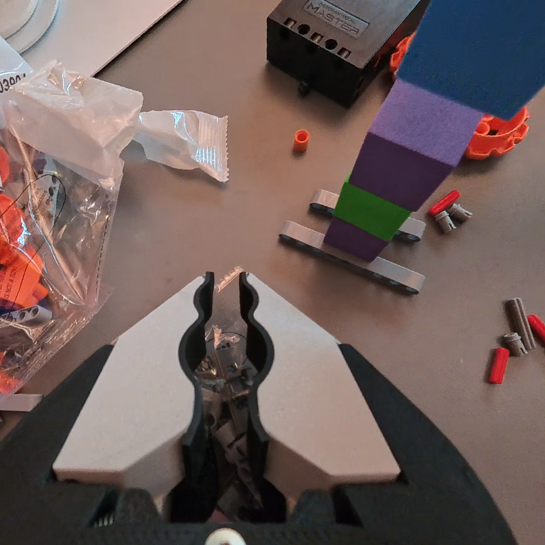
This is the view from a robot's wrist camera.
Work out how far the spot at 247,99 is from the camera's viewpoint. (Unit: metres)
0.206
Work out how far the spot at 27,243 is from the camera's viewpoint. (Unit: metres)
0.146
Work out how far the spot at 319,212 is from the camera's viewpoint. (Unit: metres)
0.187
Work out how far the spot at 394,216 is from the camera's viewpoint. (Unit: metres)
0.131
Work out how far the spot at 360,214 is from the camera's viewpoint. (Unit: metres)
0.139
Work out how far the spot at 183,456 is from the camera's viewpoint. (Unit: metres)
0.064
